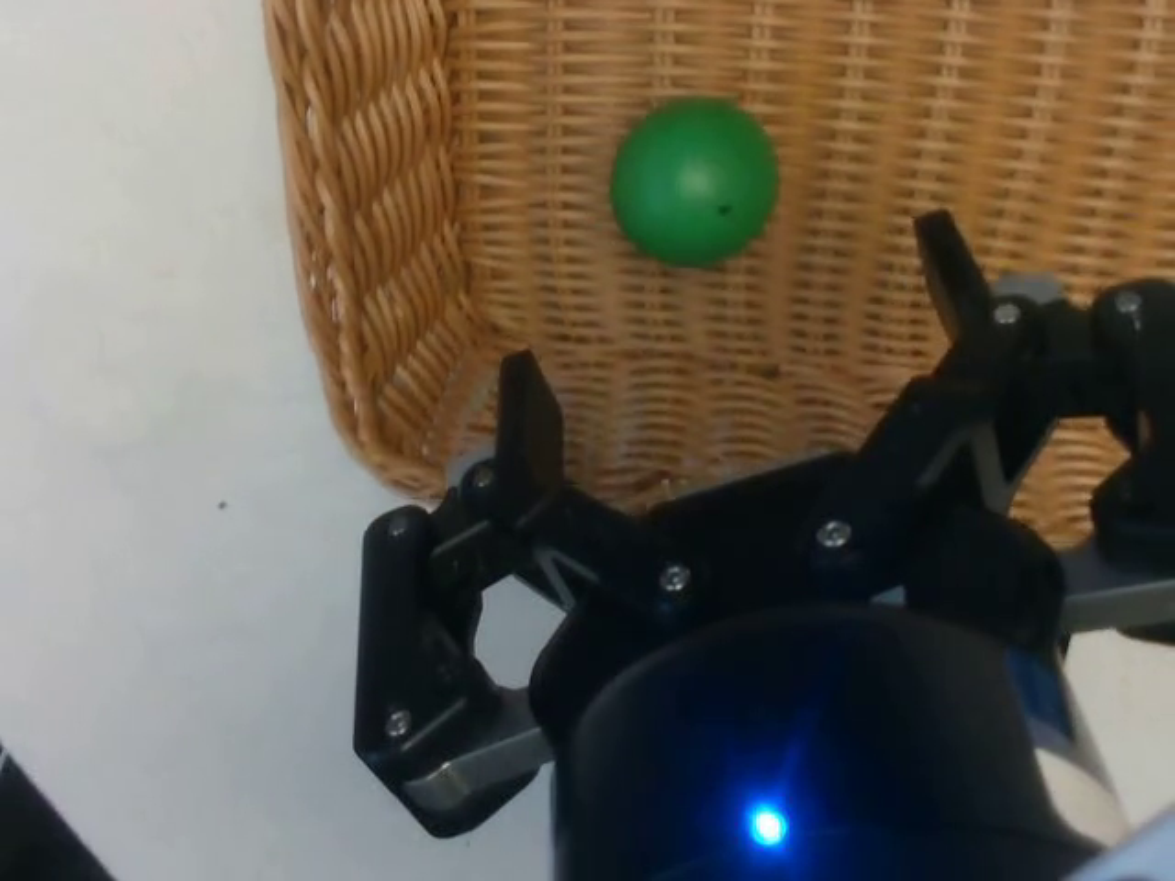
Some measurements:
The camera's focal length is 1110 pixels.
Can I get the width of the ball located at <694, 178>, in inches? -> It's about 1.7 in across.
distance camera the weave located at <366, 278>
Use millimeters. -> The depth is 305 mm.
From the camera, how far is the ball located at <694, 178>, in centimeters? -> Roughly 27.6 cm.
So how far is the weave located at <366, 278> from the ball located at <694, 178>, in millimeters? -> Looks like 94 mm.
